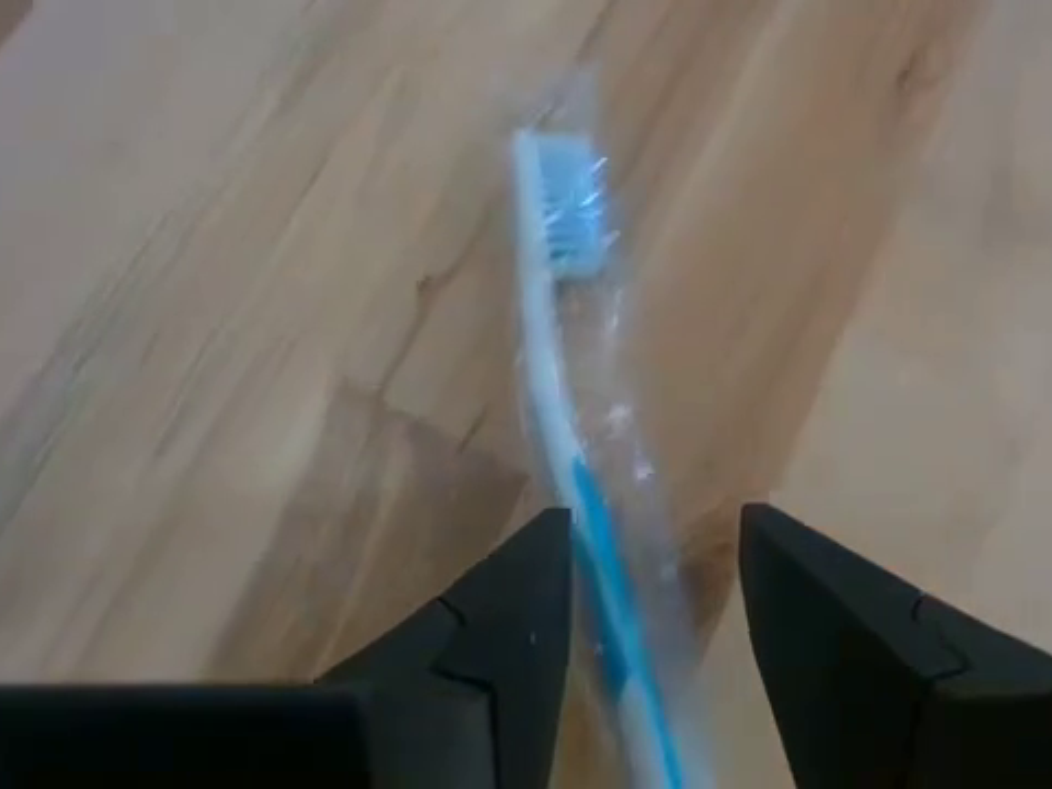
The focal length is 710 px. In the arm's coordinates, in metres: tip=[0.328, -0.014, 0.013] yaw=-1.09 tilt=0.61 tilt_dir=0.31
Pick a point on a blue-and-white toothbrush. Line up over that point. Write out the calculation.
Blue-and-white toothbrush: pixel (562, 428)
Going straight down, the gripper lands at: (637, 534)
Error right in the image ≈ -0.015 m
Error up in the image ≈ 0.019 m
Image right, in the arm's axes = (cos(yaw), sin(yaw)) = (cos(-1.09), sin(-1.09)) = (0.462, -0.887)
Image up, in the arm's axes = (-sin(yaw), cos(yaw)) = (0.887, 0.462)
Move = error right × image right + error up × image up = -0.015 × (0.462, -0.887) + 0.019 × (0.887, 0.462) = (0.010, 0.022) m
New position = tip + move = (0.328, -0.014) + (0.010, 0.022) = (0.338, 0.008) m
Length of the move = √(0.010² + 0.022²) = 0.024 m
Lined up before moving (within 0.02 m)? 0.024 ≥ 0.02, so no
